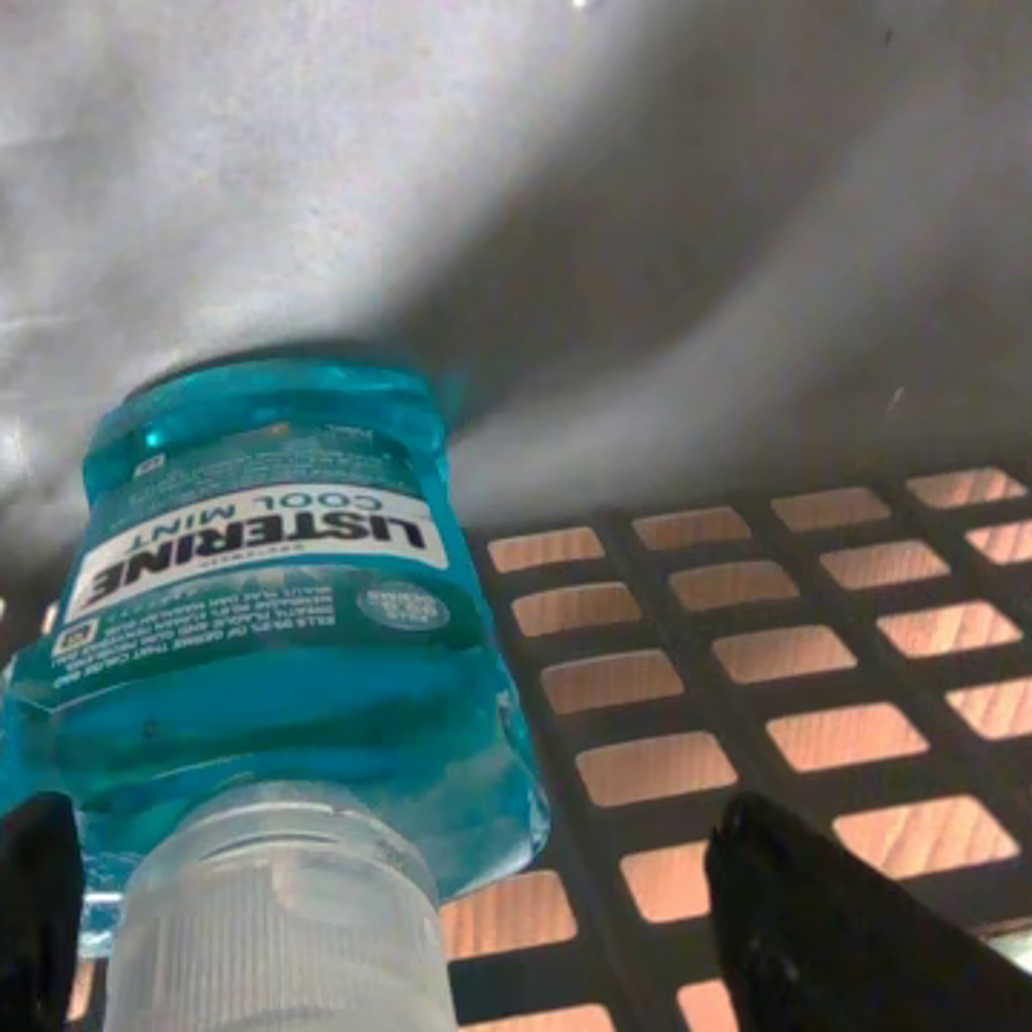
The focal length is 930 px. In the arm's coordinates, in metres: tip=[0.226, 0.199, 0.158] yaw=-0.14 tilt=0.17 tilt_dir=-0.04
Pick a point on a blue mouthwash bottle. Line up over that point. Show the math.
Blue mouthwash bottle: at (270, 655)
Spot straight below the gripper: (379, 847)
Gap right in the picture ≈ -0.009 m
Gap up in the picture ≈ 0.010 m
Picture right, in the arm's axes = (cos(yaw), sin(yaw)) = (cos(-0.14), sin(-0.14)) = (0.990, -0.140)
Picture up, in the arm's axes = (-sin(yaw), cos(yaw)) = (0.140, 0.990)
Move = gap right × picture right + gap up × picture up = -0.009 × (0.990, -0.140) + 0.010 × (0.140, 0.990) = (-0.008, 0.011) m
Goal = tip + move = (0.226, 0.199) + (-0.008, 0.011) = (0.218, 0.210) m
Length of the move = √((-0.008)² + 0.011²) = 0.014 m
Lined up before moving (within 0.02 m)? 0.014 < 0.02, so yes
